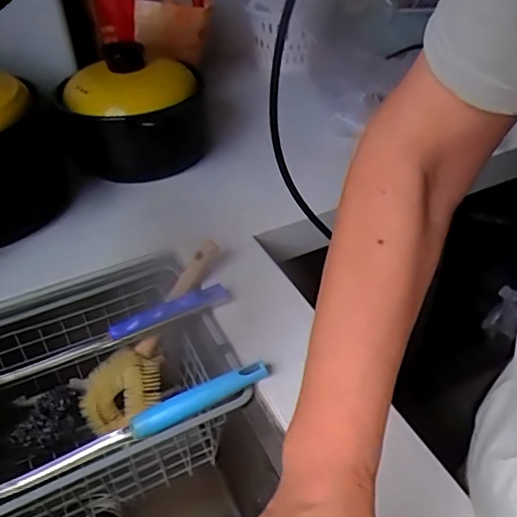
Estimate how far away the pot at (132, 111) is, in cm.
73.0
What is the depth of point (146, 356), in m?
0.554
